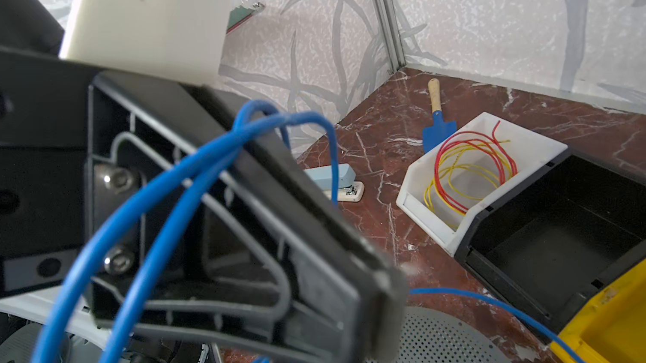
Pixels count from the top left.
> As pictured, are the gripper fingers to the left or the right of the white bin at column 533, row 149?
left
> Does a forward translation of 61 cm carry the gripper's fingertips past the point level with the white bin at column 533, row 149?
Yep
